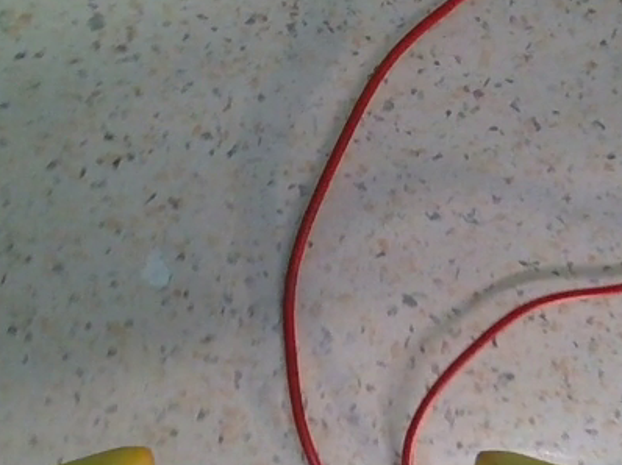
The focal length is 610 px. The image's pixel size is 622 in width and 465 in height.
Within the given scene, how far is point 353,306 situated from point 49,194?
89 mm

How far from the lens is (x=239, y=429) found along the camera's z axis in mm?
166

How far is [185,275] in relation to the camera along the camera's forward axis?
0.547 ft

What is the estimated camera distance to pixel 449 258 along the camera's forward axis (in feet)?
0.595

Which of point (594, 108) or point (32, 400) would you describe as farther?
point (594, 108)

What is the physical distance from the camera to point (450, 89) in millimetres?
186

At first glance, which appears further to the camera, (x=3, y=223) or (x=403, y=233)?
(x=403, y=233)

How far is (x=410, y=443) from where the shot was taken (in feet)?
0.552

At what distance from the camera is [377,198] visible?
0.587 feet

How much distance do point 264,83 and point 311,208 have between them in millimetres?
40

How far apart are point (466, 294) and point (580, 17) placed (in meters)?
0.097

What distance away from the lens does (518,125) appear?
189mm

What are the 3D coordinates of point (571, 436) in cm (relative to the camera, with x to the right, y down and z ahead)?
(8.0, 6.3, 18.4)

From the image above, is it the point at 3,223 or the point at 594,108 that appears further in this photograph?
the point at 594,108

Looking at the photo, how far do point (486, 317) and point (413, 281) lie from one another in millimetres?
26

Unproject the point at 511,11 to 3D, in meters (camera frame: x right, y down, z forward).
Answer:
(0.062, -0.069, 0.192)

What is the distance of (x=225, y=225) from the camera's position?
6.70 inches

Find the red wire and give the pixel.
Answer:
(291, 295)
